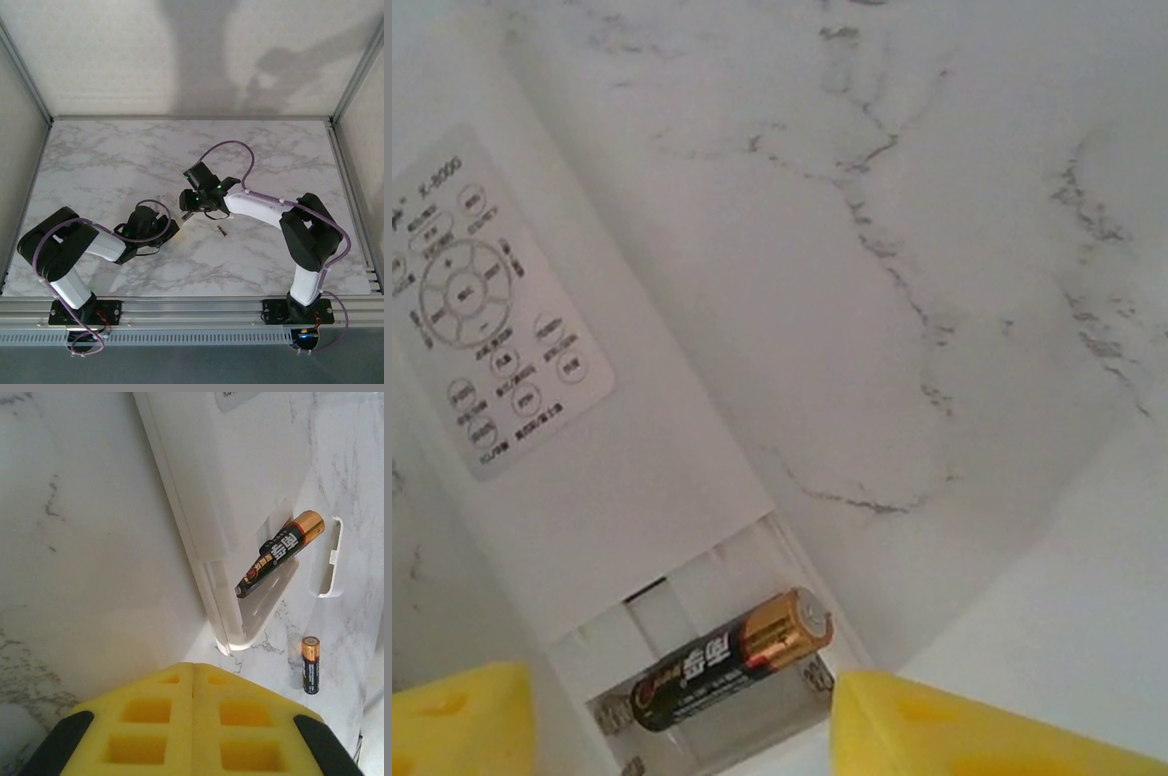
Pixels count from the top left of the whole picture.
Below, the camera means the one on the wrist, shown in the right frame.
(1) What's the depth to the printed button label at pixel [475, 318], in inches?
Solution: 5.8
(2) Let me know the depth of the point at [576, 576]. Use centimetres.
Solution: 14.3
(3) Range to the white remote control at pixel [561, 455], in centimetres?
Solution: 14.3
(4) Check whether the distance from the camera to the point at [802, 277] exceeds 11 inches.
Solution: No
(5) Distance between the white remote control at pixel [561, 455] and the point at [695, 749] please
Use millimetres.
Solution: 61
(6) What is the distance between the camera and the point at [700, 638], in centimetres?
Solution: 14.2
